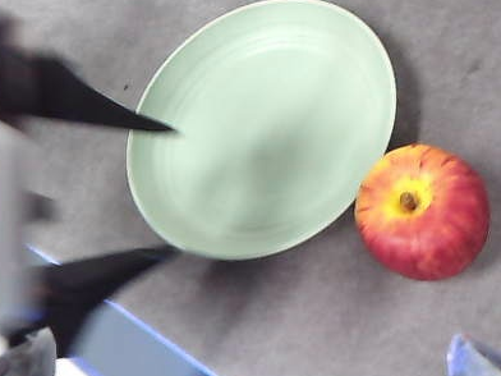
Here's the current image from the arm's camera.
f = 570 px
(1) Give me the fingertip distance to the plate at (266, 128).
a: 6.3 inches
b: 12.2 inches
Solution: b: 12.2 inches
